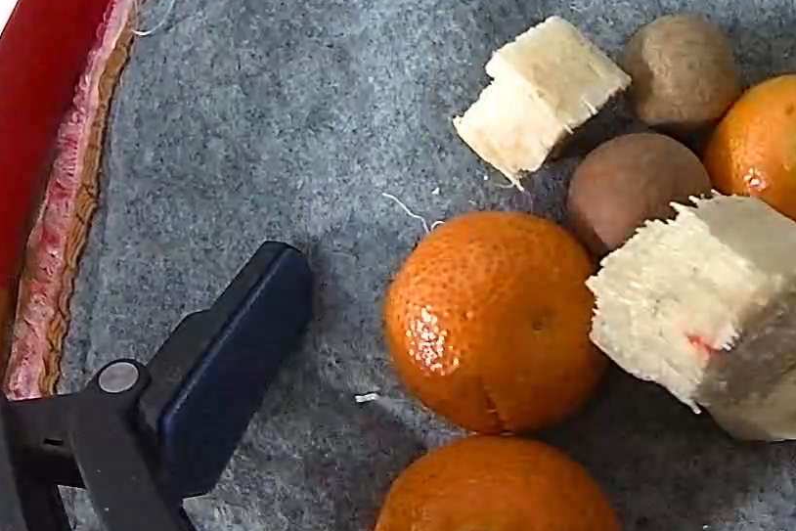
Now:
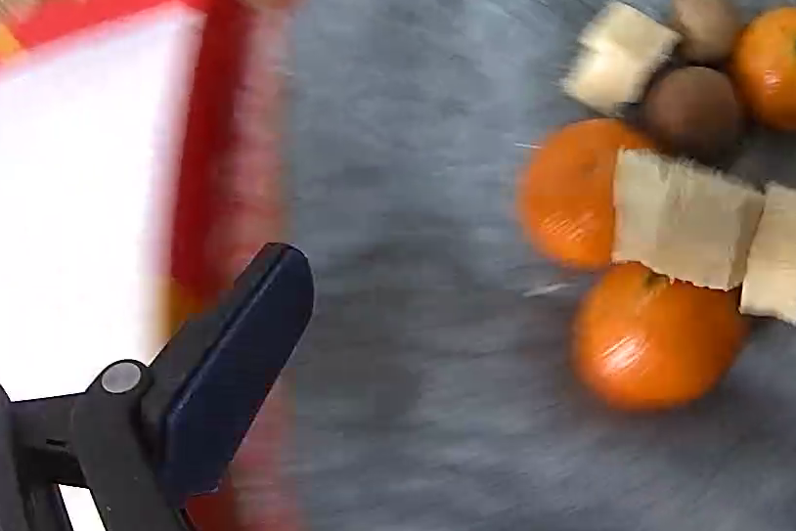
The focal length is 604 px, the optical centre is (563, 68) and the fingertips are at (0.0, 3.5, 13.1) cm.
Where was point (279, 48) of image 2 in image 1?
out of view
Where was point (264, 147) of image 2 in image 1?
[92, 117]
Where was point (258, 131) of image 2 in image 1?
[93, 95]
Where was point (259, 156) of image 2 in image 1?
[86, 128]
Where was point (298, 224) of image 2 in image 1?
[108, 225]
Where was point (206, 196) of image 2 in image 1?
[36, 165]
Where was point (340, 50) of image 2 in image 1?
[202, 10]
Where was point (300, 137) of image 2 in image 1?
[131, 116]
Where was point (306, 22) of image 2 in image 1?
out of view
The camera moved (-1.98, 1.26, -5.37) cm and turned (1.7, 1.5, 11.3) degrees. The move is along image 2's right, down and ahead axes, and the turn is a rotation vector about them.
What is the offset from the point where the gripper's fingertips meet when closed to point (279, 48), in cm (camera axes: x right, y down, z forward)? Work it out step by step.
Same point in image 1: out of view, so can't triangulate
Depth ≈ 17.1 cm
Right of the camera ≈ -8.8 cm
Down from the camera ≈ -0.6 cm
Offset = (right, down, depth) − fingertips = (-8.8, -0.6, 17.1) − (0.0, 3.5, 13.1) = (-8.8, -4.1, 4.0) cm
Between the fingers? no
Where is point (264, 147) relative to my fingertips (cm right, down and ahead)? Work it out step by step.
Same point in image 1: (92, 117)
Lens distortion: too large to triangulate
Depth ≈ 15.6 cm
Right of the camera ≈ -8.5 cm
Down from the camera ≈ 2.2 cm
Offset = (right, down, depth) − fingertips = (-8.5, 2.2, 15.6) − (0.0, 3.5, 13.1) = (-8.5, -1.3, 2.5) cm
Between the fingers? no
